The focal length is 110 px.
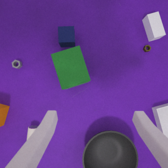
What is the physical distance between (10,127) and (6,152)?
52 mm

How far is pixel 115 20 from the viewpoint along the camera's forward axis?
0.247m

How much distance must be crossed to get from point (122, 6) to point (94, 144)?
0.301m

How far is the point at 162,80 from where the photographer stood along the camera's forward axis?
24.6cm

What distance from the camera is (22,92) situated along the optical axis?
236 millimetres

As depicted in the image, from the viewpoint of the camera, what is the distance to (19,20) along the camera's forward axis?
24.1 cm

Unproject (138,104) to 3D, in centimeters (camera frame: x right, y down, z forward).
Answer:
(11.7, 4.4, 24.3)

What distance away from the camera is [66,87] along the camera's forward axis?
17.5 cm

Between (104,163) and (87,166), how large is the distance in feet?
0.137

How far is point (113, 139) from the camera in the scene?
9.24 inches

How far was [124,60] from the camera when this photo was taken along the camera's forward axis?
0.245m

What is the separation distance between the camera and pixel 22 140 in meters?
0.233

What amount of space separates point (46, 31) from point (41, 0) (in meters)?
0.069

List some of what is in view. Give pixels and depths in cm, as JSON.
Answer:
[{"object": "block", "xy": [70, 67], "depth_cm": 17.6}, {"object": "bowl", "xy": [110, 151], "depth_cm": 23.4}, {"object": "nut", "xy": [14, 63], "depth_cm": 23.4}]

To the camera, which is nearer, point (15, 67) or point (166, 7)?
point (15, 67)

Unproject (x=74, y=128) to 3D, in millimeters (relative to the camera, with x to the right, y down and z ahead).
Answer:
(-20, 93, 237)
